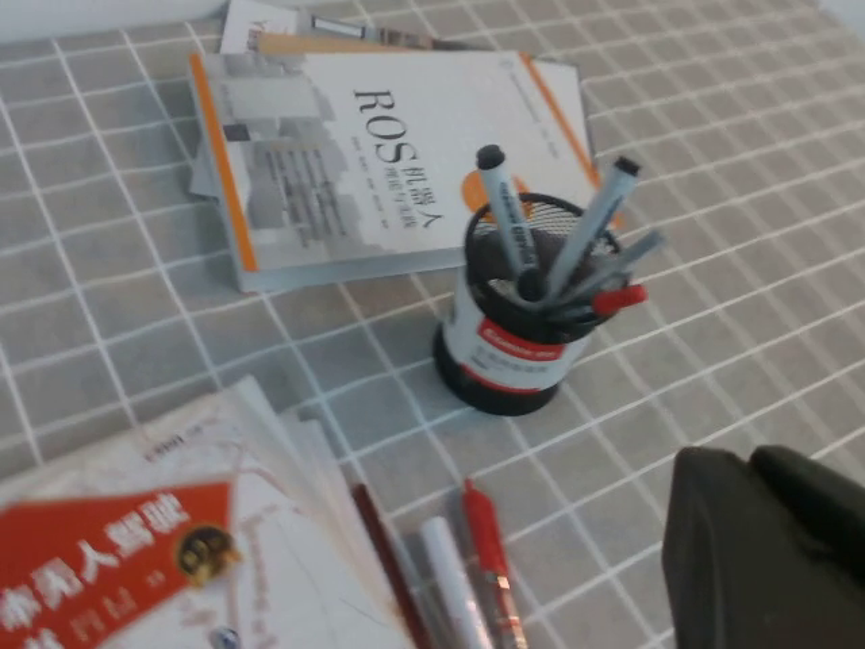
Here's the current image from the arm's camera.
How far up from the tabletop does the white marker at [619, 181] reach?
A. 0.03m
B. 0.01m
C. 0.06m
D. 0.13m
D
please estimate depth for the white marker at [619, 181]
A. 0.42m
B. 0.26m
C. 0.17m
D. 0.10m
A
